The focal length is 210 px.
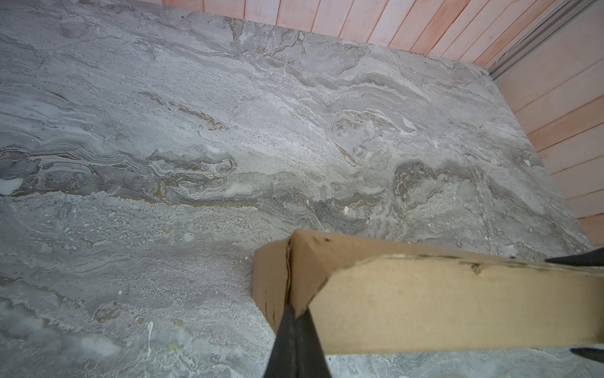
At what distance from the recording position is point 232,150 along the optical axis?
302 millimetres

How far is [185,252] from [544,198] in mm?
752

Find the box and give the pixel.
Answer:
[441,311]

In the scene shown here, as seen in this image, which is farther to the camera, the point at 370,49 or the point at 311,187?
the point at 370,49

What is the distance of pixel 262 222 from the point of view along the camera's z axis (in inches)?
10.95

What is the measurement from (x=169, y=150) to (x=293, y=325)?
0.274 metres

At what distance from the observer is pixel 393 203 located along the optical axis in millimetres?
353

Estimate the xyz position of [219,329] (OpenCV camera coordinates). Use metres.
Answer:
(-0.080, 0.133, 0.225)

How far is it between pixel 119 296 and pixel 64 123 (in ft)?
0.669

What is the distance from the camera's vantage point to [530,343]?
14.6 centimetres

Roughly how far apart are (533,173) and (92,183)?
859mm

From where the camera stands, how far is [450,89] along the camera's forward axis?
540 mm

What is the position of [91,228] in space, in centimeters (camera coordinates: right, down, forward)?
(-21.5, 3.3, 22.3)

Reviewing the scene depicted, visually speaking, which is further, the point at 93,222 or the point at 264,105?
the point at 264,105

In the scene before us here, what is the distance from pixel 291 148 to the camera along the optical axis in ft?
1.090

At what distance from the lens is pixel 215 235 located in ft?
0.838

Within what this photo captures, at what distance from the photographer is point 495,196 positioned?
1.450 ft

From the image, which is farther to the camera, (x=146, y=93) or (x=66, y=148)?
(x=146, y=93)
